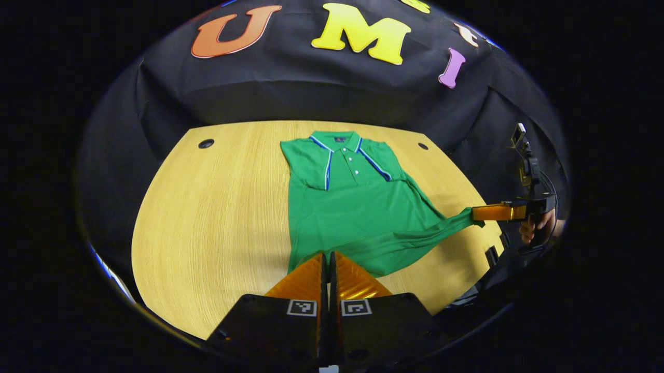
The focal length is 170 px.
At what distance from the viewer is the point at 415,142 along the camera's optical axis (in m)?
0.627

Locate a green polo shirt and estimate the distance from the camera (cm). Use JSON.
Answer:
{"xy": [358, 207], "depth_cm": 31.7}

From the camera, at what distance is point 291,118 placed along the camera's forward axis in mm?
553

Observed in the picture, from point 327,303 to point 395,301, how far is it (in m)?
0.038

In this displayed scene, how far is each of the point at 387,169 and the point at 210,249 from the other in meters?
0.442

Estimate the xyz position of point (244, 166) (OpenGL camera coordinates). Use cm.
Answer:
(-20.3, 6.1, -34.8)

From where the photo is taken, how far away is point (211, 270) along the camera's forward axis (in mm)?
176

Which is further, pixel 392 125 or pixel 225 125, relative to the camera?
pixel 392 125

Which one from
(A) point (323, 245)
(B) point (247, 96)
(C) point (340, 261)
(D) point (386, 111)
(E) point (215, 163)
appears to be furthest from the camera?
(D) point (386, 111)

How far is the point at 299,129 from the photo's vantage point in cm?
51.8

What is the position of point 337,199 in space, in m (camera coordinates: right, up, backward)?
(0.013, -0.023, -0.325)

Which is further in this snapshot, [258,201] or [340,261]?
[258,201]

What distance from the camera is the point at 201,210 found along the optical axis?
0.244m

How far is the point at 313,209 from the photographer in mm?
298

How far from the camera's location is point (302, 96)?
1.588ft

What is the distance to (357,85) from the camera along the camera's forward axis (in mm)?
478

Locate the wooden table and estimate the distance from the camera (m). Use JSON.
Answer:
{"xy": [218, 207], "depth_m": 0.259}

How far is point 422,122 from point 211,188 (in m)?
0.875

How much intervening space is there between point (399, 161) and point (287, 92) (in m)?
0.451
